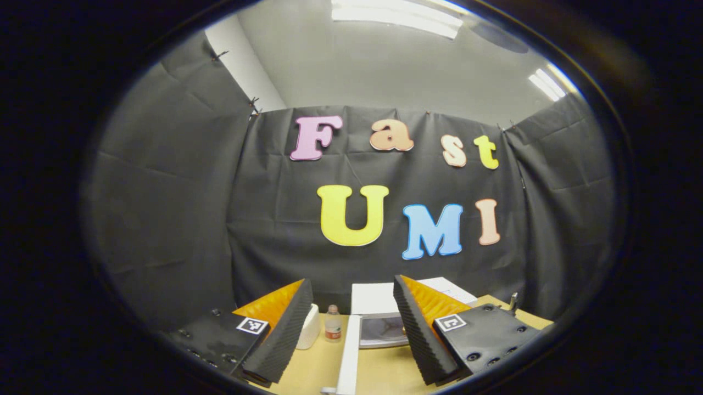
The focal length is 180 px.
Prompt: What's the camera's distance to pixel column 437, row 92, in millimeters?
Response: I'd say 1727 millimeters.

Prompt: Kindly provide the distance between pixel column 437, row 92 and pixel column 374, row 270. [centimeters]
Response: The distance is about 248.9 centimeters.

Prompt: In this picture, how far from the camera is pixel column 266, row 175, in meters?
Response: Approximately 0.845 meters.

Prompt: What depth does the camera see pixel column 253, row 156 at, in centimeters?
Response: Roughly 86.3 centimeters.

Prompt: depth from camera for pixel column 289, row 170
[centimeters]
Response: I'd estimate 86.9 centimeters.

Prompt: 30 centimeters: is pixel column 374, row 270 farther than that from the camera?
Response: Yes.

